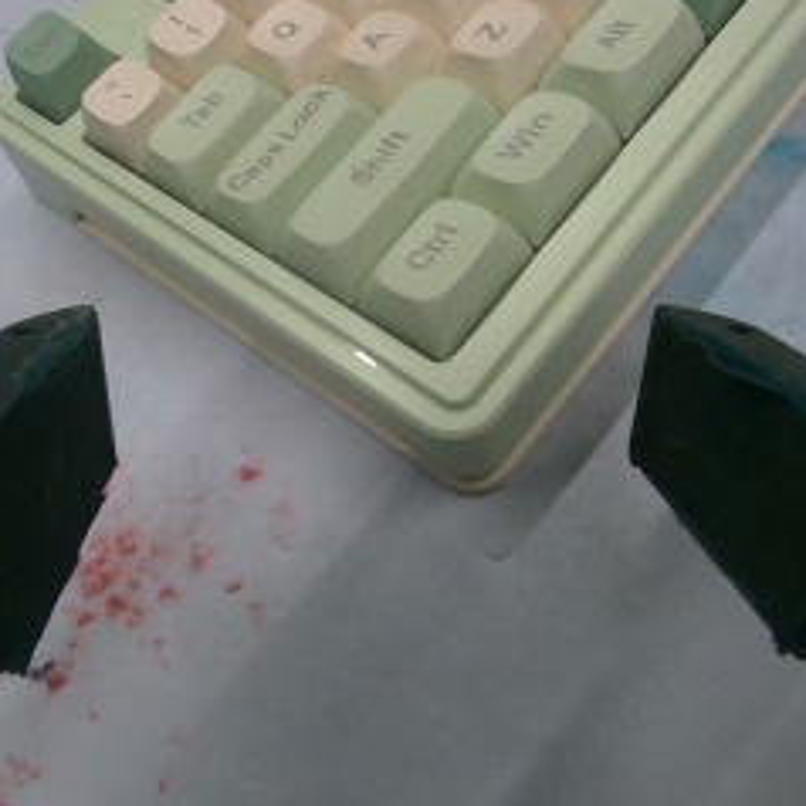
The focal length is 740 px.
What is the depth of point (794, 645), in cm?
7.6
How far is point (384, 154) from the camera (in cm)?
11.9
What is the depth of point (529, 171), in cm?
10.9
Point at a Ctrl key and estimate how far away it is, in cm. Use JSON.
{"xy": [438, 282], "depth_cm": 10.6}
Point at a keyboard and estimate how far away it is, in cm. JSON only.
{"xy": [411, 174], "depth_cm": 11.6}
